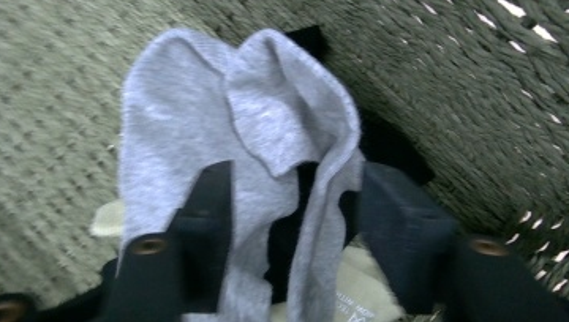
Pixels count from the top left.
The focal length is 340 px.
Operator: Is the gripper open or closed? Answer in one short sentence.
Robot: The gripper is open, with a gap between its fingers.
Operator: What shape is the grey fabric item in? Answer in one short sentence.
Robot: It is long and uneven, with soft folds and a rounded top edge.
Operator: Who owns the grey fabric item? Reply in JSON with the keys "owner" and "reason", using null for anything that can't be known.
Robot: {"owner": null, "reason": "The photo doesn't show who owns the grey fabric item."}
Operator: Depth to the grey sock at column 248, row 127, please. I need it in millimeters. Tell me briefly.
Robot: About 137 mm from the camera.
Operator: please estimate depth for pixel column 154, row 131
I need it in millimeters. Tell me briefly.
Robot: 120 mm or so.
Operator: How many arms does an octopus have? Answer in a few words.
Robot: Eight arms
